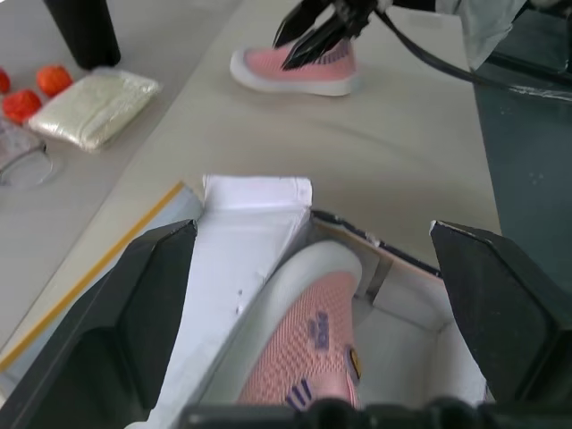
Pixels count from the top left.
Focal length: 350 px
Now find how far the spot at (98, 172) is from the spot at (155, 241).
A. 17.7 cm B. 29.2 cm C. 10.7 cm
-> B
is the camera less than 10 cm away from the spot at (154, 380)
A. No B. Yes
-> B
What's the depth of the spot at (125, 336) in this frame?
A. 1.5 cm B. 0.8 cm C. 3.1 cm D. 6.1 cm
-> D
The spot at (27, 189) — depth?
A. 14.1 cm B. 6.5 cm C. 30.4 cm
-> C
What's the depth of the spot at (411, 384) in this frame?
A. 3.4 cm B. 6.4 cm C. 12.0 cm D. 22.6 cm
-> D
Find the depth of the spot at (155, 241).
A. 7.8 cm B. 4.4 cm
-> A
